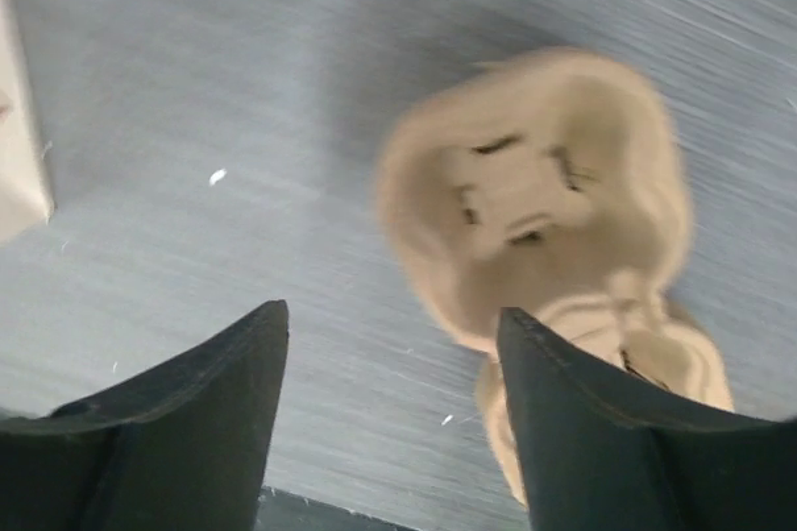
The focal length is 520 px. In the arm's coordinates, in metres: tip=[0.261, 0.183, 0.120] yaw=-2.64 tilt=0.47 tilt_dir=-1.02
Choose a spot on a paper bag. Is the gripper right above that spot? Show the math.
Paper bag: pixel (12, 191)
Spot straight below the gripper: (395, 254)
Offset right in the picture ≈ -0.181 m
Offset up in the picture ≈ 0.008 m
Picture right, in the arm's axes = (cos(yaw), sin(yaw)) = (cos(-2.64), sin(-2.64)) = (-0.877, -0.481)
Picture up, in the arm's axes = (-sin(yaw), cos(yaw)) = (0.481, -0.877)
Move = offset right × picture right + offset up × picture up = -0.181 × (-0.877, -0.481) + 0.008 × (0.481, -0.877) = (0.163, 0.080) m
Target = tip + move = (0.261, 0.183) + (0.163, 0.080) = (0.424, 0.263) m
Length of the move = √(0.163² + 0.080²) = 0.182 m
Lined up (within 0.02 m)? 0.182 ≥ 0.02, so no
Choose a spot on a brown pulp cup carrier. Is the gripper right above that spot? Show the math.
Brown pulp cup carrier: pixel (534, 194)
Spot straight below the gripper: (395, 254)
Offset right in the picture ≈ 0.058 m
Offset up in the picture ≈ 0.013 m
Picture right, in the arm's axes = (cos(yaw), sin(yaw)) = (cos(-2.64), sin(-2.64)) = (-0.877, -0.481)
Picture up, in the arm's axes = (-sin(yaw), cos(yaw)) = (0.481, -0.877)
Move = offset right × picture right + offset up × picture up = 0.058 × (-0.877, -0.481) + 0.013 × (0.481, -0.877) = (-0.045, -0.039) m
Target = tip + move = (0.261, 0.183) + (-0.045, -0.039) = (0.216, 0.144) m
Length of the move = √((-0.045)² + (-0.039)²) = 0.060 m
Lined up (within 0.02 m)? 0.060 ≥ 0.02, so no
